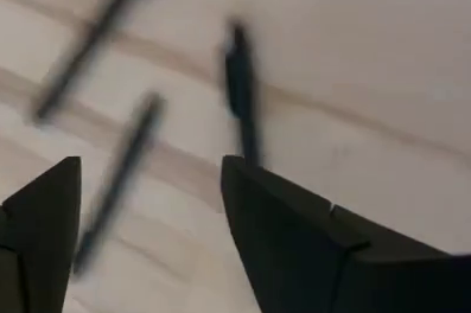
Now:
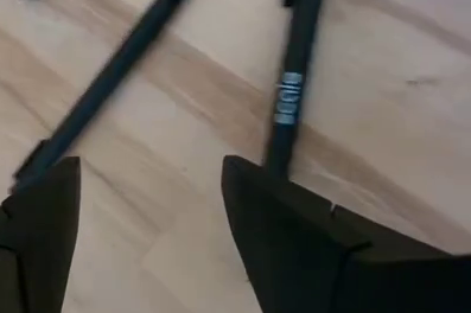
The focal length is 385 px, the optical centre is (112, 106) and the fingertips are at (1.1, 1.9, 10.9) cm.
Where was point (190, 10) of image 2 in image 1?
[166, 118]
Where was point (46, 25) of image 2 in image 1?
[57, 141]
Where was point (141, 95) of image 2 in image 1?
[145, 184]
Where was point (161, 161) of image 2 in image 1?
[172, 229]
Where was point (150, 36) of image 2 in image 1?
[140, 140]
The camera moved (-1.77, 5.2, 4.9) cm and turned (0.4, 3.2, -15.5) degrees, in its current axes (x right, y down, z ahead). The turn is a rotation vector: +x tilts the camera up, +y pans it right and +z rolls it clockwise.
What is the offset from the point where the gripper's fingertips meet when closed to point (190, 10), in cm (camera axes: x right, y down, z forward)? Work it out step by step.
Match in image 1: (166, 118)
Lens distortion: small
Without the rotation = (166, 118) rotated by (-0.4, -3.2, 15.5) degrees = (139, 132)
Shift in y = 132 - 10 = 122 px
Pixels from centre = 132 - 106 = 26 px
Depth = (focal length * move down - pixels from centre * move ahead) / shift = (385 * 5.2 - 26 * 4.9) / 122 = (2002 - 127.4) / 122 = 1874.6 / 122 = 15.4 cm
Right of the camera = (x - centre x) * depth / focal length = (190 - 112) * 15.4 / 385 = 3.1 cm
Down from the camera = (y - centre y) * depth / focal length = (10 - 106) * 15.4 / 385 = -3.8 cm
From the fingertips = (right, down, depth) - fingertips = (3.1, -3.8, 15.4) - (1.1, 1.9, 10.9) = (2.0, -5.7, 4.5) cm
Between the fingers? no
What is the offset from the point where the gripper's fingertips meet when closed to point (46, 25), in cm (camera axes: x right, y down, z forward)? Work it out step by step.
Match in image 1: (57, 141)
Lens distortion: small
Without the rotation = (57, 141) rotated by (-0.4, -3.2, 15.5) degrees = (27, 125)
Shift in y = 125 - 25 = 100 px
Pixels from centre = 125 - 106 = 19 px
Depth = (focal length * move down - pixels from centre * move ahead) / shift = (385 * 5.2 - 19 * 4.9) / 100 = (2002 - 93.1) / 100 = 1908.9 / 100 = 19.1 cm
Right of the camera = (x - centre x) * depth / focal length = (46 - 112) * 19.1 / 385 = -3.3 cm
Down from the camera = (y - centre y) * depth / focal length = (25 - 106) * 19.1 / 385 = -4.0 cm
From the fingertips = (right, down, depth) - fingertips = (-3.3, -4.0, 19.1) - (1.1, 1.9, 10.9) = (-4.4, -5.9, 8.2) cm
Between the fingers? no
